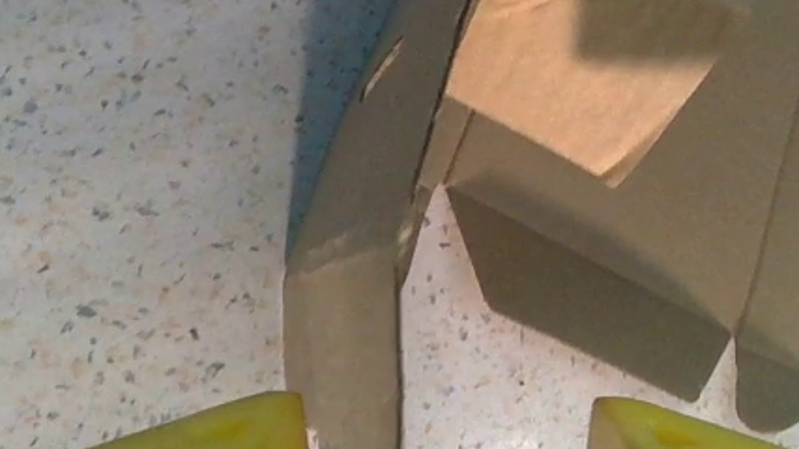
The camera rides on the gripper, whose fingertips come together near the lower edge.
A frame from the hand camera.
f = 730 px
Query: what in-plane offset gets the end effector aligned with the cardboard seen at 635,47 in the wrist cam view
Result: right by 2.8 centimeters, up by 3.9 centimeters
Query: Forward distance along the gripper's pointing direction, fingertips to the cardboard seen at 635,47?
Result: 4.1 centimeters
